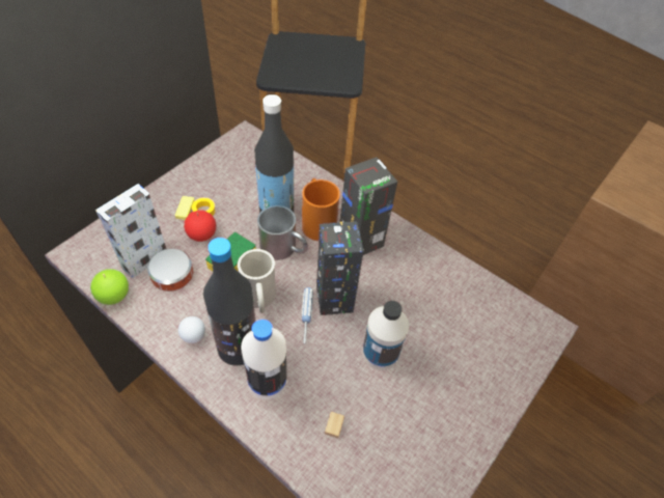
Prompt: Which one is deeper in the image, the box at <338, 267> or point <216, 453>? Answer in a sentence.
Response: The more distant is point <216, 453>.

Prompt: what is distance of the block at <334, 424> to the camera
Tell me briefly.
Response: Depth: 883 millimetres.

Prompt: Is point <316, 153> nearer the camera than the ball at <192, 330> is?
Response: no

